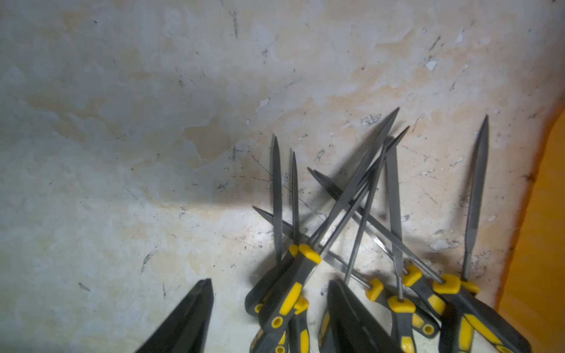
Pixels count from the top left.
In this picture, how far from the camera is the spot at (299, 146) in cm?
The spot at (299, 146) sits about 15.4 cm away.

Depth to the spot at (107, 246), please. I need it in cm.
Its depth is about 17.2 cm.

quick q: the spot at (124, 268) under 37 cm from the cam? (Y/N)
Y.

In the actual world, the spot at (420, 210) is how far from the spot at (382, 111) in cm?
They're about 8.2 cm apart.

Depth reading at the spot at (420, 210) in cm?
Depth: 15.9 cm.

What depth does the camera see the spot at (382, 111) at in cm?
About 14.8 cm from the camera.

